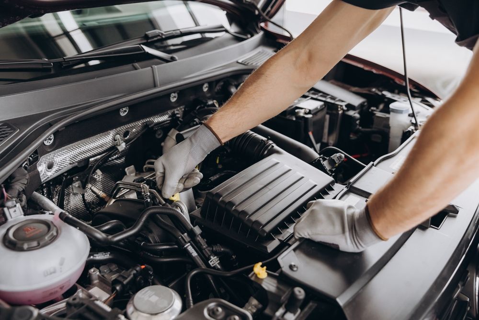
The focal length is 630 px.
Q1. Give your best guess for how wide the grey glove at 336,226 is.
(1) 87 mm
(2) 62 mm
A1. (1) 87 mm

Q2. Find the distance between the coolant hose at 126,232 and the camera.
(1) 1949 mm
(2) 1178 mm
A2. (2) 1178 mm

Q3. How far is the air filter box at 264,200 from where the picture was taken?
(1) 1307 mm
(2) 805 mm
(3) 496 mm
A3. (1) 1307 mm

